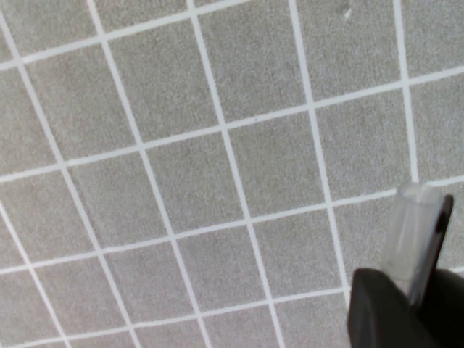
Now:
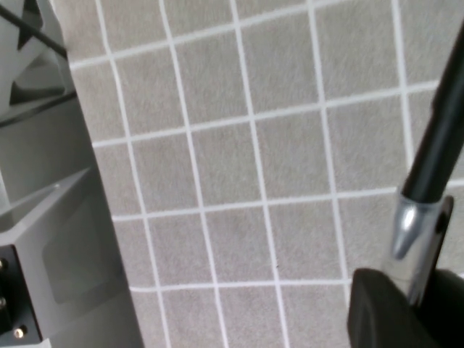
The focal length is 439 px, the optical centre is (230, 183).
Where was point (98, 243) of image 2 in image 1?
out of view
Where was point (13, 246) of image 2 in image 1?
out of view
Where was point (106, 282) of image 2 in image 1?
out of view
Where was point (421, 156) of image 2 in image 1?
moved
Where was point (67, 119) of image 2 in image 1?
out of view
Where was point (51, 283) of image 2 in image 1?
out of view
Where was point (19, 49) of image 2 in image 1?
out of view
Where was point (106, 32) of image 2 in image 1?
out of view
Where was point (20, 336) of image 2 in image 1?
out of view
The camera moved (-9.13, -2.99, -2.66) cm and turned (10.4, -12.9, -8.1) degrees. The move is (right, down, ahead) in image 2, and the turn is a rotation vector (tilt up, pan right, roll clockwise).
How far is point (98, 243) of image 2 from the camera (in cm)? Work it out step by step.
Same point in image 1: out of view, so can't triangulate
Depth ≈ 44.7 cm
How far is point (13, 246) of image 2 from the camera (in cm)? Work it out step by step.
Same point in image 1: out of view, so can't triangulate
Depth ≈ 28.7 cm
